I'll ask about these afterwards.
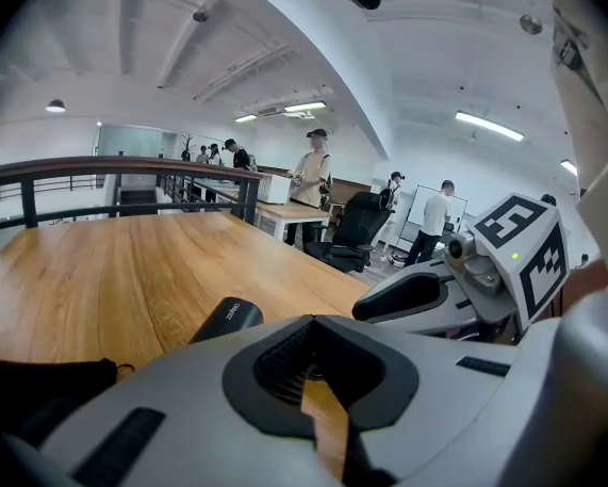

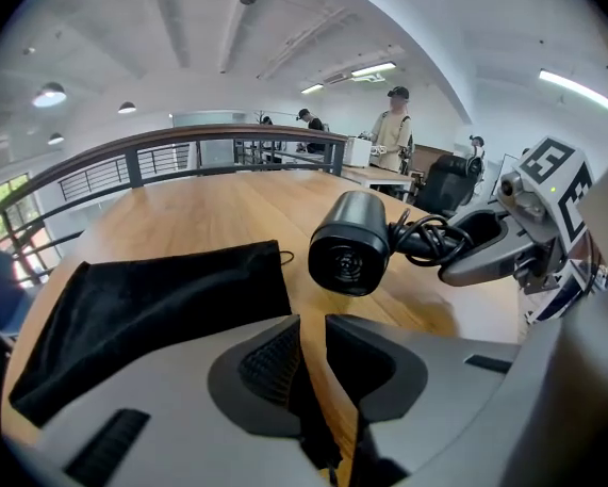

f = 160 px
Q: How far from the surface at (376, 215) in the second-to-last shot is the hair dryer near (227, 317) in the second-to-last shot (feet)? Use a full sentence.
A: The actual distance between the hair dryer near (227, 317) in the second-to-last shot and the surface at (376, 215) in the second-to-last shot is close to 5.2 feet.
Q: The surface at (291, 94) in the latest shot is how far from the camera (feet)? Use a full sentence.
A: The distance from the camera to the surface at (291, 94) in the latest shot is 14.8 feet.
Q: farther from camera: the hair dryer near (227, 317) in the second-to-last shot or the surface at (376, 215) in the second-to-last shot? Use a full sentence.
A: Between the hair dryer near (227, 317) in the second-to-last shot and the surface at (376, 215) in the second-to-last shot, the more distant from the lens is the surface at (376, 215) in the second-to-last shot.
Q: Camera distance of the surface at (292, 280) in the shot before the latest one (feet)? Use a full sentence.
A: Seen from the camera, the surface at (292, 280) in the shot before the latest one lies at a depth of 1.3 feet.
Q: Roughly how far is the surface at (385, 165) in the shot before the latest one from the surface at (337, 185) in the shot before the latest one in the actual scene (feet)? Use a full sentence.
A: Measured point to point, the surface at (385, 165) in the shot before the latest one and the surface at (337, 185) in the shot before the latest one are 4.6 feet apart.
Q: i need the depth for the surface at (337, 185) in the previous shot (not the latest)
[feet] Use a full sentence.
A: The depth of the surface at (337, 185) in the previous shot (not the latest) is 14.2 feet.
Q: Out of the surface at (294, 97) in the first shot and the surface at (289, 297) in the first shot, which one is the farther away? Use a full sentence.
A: Ranking the surface at (294, 97) in the first shot and the surface at (289, 297) in the first shot by depth, the farther comes out as the surface at (294, 97) in the first shot.
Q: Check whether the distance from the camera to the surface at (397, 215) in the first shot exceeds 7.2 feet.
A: yep
